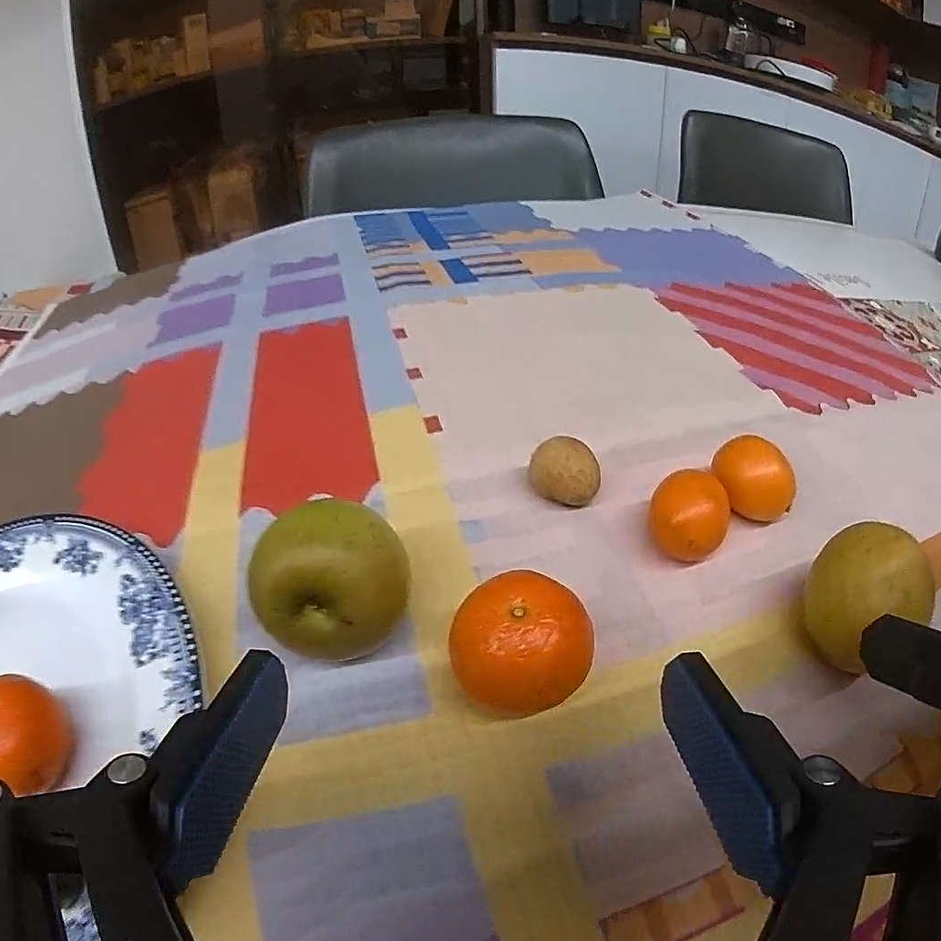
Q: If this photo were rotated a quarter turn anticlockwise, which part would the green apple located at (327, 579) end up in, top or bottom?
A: Bottom
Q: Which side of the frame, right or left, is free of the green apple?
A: Right
